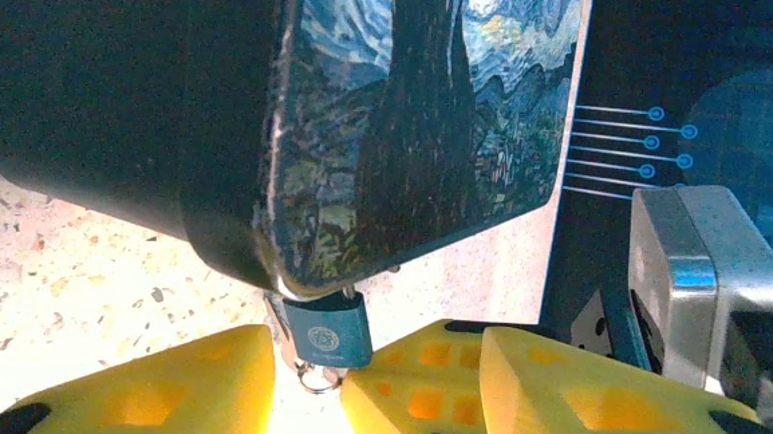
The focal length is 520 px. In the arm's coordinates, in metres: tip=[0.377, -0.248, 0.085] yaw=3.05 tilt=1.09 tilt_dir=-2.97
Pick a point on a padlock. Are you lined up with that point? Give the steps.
Padlock: pixel (330, 326)
Spot straight below the gripper: (117, 266)
Offset right in the image ≈ 0.043 m
Offset up in the image ≈ -0.030 m
Image right, in the arm's axes = (cos(yaw), sin(yaw)) = (cos(3.05), sin(3.05)) = (-0.996, 0.091)
Image up, in the arm's axes = (-sin(yaw), cos(yaw)) = (-0.091, -0.996)
Move = offset right × image right + offset up × image up = 0.043 × (-0.996, 0.091) + (-0.030) × (-0.091, -0.996) = (-0.040, 0.034) m
Goal = tip + move = (0.377, -0.248) + (-0.040, 0.034) = (0.337, -0.214) m
Length of the move = √((-0.040)² + 0.034²) = 0.052 m
Lined up (within 0.02 m)? 0.052 ≥ 0.02, so no
